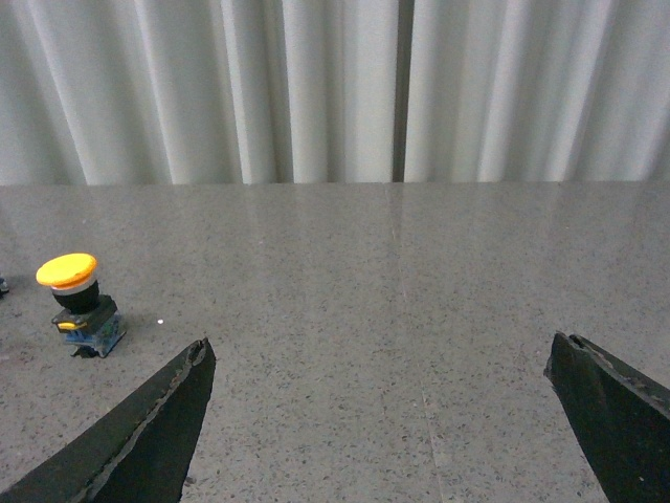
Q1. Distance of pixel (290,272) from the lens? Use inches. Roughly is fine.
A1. 17 inches

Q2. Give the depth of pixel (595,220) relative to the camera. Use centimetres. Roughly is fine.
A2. 53 centimetres

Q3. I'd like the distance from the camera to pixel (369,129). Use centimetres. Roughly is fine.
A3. 64 centimetres

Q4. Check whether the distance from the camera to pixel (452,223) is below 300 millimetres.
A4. no

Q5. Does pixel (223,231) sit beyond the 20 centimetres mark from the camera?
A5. yes

